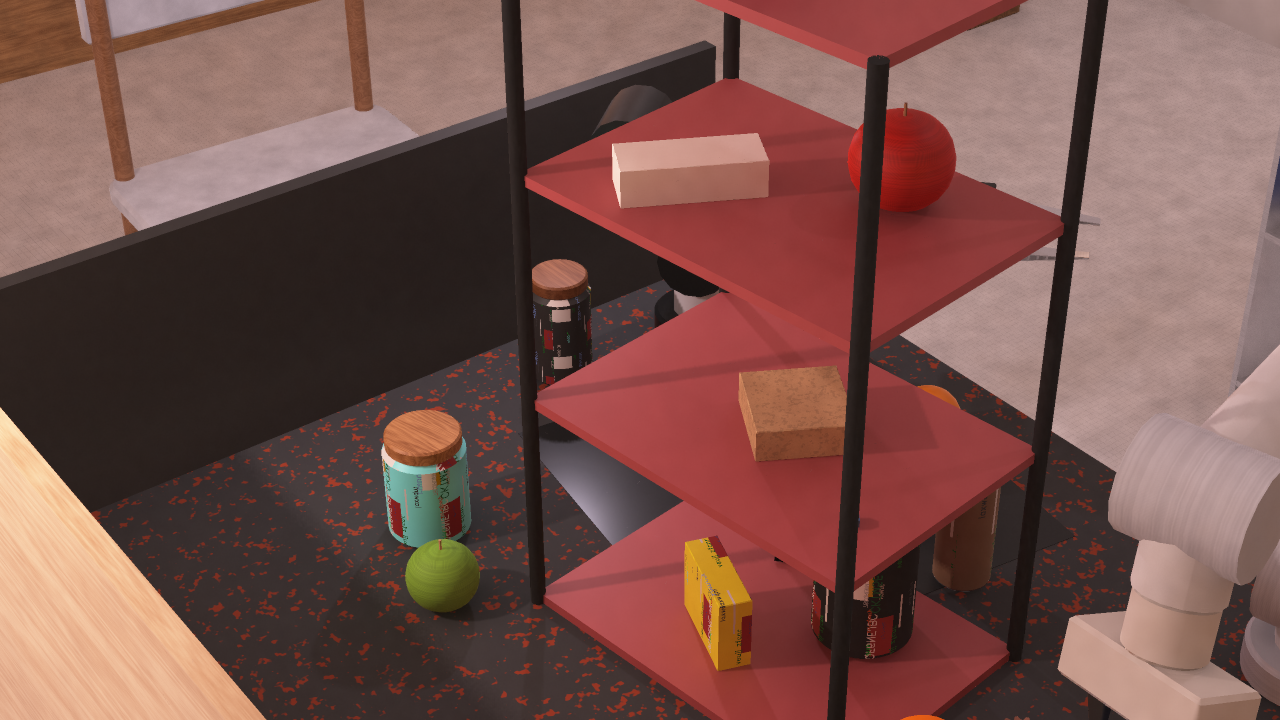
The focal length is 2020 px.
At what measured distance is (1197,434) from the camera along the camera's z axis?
4.454 feet

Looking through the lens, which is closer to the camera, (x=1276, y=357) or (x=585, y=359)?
(x=1276, y=357)

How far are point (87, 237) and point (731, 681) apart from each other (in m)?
2.244

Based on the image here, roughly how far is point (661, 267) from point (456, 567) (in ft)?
1.527

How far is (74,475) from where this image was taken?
202.0cm

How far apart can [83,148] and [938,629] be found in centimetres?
260.5

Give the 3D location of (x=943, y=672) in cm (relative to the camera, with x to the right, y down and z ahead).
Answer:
(26.0, 26.8, 173.1)

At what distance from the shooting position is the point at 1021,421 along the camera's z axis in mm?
2051

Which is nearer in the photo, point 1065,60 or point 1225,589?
point 1225,589

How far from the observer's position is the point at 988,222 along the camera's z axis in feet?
4.963

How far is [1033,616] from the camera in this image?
1.805 m

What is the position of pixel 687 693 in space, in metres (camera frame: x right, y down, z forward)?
(0.040, 0.283, 1.712)

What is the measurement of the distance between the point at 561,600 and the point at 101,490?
1.766ft

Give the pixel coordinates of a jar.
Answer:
(561, 319)

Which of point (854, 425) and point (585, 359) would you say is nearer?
point (854, 425)

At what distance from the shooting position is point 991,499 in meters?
1.774

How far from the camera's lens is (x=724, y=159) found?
1531 millimetres

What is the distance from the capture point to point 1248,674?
5.659ft
